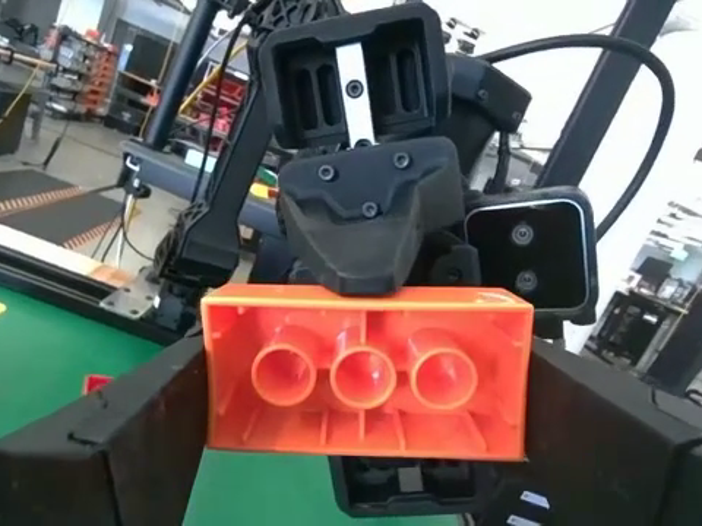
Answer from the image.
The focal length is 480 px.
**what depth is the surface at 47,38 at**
Approximately 431.5 centimeters

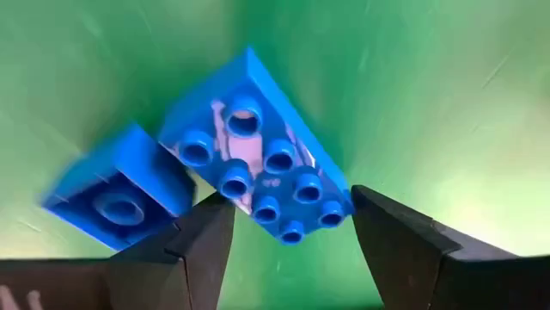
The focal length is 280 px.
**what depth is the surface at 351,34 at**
Approximately 8.2 centimeters

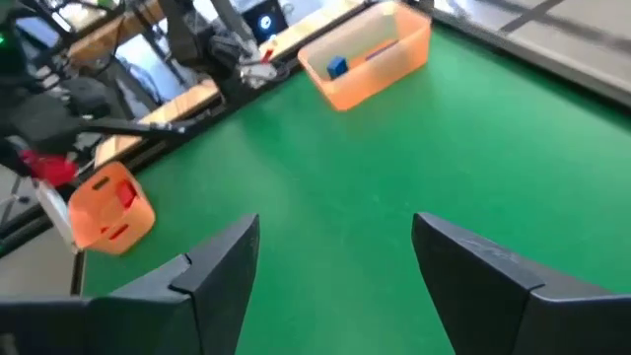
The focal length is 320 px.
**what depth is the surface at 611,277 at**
Approximately 26.8 centimeters

